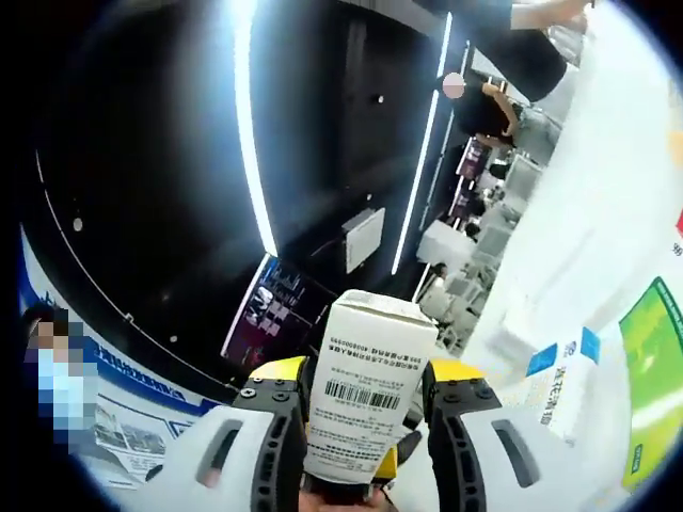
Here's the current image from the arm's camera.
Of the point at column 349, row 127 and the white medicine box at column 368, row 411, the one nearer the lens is the white medicine box at column 368, row 411.
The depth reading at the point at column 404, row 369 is 8.9cm.
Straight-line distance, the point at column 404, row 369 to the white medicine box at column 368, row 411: 2.7cm.
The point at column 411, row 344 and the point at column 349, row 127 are 297.0cm apart.
